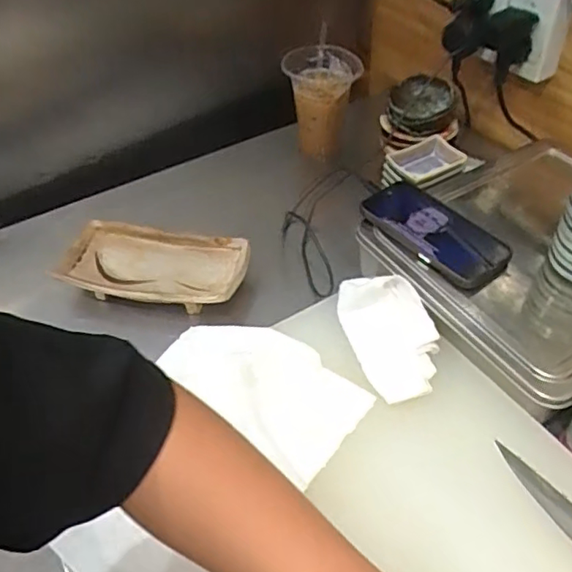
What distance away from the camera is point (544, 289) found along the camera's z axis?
62.1 cm

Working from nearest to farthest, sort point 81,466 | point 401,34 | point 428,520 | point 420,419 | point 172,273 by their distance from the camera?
1. point 81,466
2. point 428,520
3. point 420,419
4. point 172,273
5. point 401,34

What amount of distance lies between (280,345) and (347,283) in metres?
0.096

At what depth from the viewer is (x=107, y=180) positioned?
86.6cm

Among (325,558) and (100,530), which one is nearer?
(325,558)

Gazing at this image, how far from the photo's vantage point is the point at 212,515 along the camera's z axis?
0.989 ft

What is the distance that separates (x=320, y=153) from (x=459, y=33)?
25.1cm

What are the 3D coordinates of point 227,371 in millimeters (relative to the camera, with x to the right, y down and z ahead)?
(-58, 85, 565)

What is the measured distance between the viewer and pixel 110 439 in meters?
0.290

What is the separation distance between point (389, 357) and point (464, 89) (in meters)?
0.485

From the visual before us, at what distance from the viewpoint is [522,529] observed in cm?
45.0

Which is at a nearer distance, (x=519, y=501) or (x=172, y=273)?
(x=519, y=501)

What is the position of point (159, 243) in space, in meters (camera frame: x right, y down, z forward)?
(-0.160, -0.053, 0.728)

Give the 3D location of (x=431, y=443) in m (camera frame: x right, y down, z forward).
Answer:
(0.127, 0.137, 0.500)

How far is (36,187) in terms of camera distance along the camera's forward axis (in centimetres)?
87.0

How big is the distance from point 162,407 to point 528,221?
78.3 centimetres

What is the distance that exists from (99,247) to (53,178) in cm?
23.2

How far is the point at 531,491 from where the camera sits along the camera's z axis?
47.7cm

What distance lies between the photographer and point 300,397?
1.766 feet

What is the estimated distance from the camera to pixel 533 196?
890 millimetres

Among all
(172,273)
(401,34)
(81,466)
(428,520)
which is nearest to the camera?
(81,466)

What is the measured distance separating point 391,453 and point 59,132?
67.9 centimetres
